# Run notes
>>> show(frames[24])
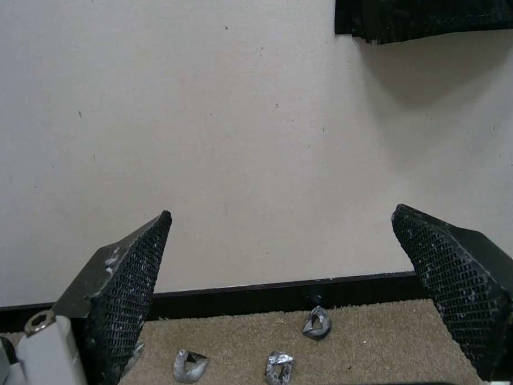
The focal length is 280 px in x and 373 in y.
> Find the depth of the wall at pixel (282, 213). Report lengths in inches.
19.9 inches
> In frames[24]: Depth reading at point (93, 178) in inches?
19.1 inches
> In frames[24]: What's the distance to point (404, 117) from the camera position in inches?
17.5 inches
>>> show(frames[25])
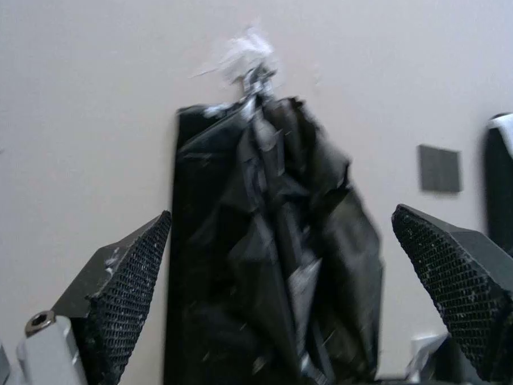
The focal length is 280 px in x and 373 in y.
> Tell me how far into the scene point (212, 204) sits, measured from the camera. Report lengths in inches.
17.4 inches
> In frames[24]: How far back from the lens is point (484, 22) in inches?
12.4 inches
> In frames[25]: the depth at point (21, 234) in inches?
13.8 inches
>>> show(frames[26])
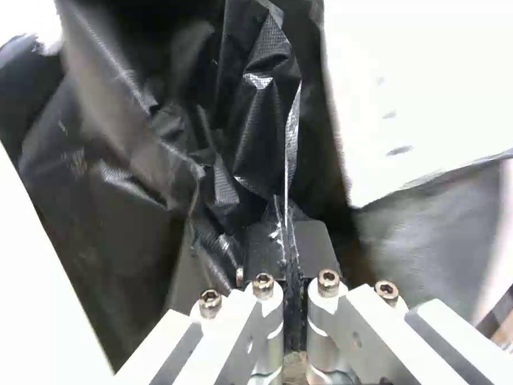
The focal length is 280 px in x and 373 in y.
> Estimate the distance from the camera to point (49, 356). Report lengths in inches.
9.9 inches
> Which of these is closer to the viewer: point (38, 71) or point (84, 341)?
point (38, 71)
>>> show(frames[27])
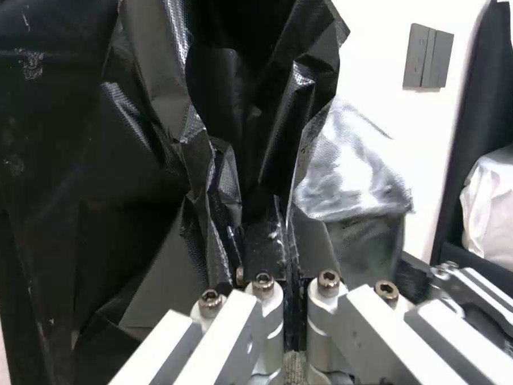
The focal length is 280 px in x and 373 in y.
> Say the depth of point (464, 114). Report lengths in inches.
27.8 inches
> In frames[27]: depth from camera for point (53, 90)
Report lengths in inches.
8.6 inches
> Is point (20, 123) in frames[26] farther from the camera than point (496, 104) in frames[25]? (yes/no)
no
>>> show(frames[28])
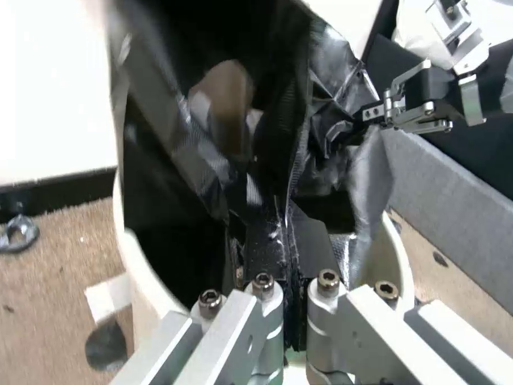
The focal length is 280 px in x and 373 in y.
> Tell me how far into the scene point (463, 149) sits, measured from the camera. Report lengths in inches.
31.4 inches
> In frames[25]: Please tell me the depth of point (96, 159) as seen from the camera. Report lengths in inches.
15.7 inches
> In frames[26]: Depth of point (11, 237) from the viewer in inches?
8.8 inches
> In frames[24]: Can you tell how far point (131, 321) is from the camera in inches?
3.7 inches
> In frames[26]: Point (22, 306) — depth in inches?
9.3 inches
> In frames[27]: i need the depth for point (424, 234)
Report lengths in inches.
30.0 inches
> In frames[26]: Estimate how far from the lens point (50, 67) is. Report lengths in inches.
7.9 inches
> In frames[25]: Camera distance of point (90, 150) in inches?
15.6 inches
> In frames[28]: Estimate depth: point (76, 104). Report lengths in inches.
17.9 inches
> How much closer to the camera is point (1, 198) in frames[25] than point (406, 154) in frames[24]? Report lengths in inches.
4.8 inches
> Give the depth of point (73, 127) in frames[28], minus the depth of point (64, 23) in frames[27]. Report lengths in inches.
10.1 inches
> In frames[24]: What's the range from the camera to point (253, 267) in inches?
21.4 inches
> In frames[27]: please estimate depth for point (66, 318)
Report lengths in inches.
10.3 inches
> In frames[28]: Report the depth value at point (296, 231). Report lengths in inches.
3.7 inches
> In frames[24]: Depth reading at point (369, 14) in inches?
14.5 inches
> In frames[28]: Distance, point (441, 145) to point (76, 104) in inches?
37.4 inches
